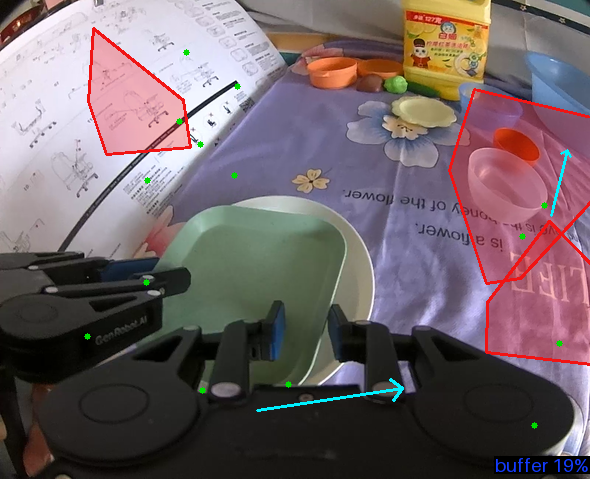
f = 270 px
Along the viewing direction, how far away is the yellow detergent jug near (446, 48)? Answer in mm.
Roughly 317 mm.
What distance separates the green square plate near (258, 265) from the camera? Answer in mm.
Roughly 194 mm.
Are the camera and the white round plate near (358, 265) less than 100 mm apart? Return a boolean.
False
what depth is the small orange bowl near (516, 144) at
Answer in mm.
Roughly 256 mm.
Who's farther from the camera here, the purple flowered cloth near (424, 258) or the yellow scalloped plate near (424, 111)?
The yellow scalloped plate.
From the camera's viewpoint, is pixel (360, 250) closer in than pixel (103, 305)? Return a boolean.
False
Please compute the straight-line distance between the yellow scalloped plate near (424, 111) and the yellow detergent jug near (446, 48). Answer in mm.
Roughly 133 mm.
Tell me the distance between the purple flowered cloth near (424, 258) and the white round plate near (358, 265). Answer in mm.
Roughly 67 mm.
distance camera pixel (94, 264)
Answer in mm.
Roughly 144 mm.
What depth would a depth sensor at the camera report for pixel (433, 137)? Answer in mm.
Roughly 314 mm.
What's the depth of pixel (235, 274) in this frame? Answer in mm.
Roughly 192 mm.
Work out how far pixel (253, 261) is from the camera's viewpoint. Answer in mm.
Roughly 196 mm.
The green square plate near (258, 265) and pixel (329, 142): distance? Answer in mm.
Roughly 213 mm.
